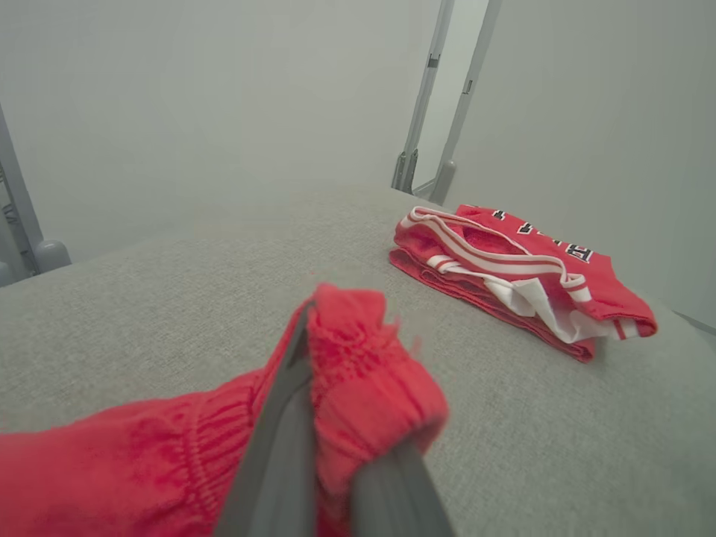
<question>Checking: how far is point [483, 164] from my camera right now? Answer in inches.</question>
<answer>38.8 inches</answer>
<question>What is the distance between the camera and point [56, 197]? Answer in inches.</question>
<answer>18.8 inches</answer>
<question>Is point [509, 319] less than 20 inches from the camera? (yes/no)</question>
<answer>yes</answer>
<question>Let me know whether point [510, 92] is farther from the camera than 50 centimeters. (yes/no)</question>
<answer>yes</answer>
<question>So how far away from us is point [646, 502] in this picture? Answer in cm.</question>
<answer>20.3 centimeters</answer>
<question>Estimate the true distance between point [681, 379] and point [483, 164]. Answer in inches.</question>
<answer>30.5 inches</answer>
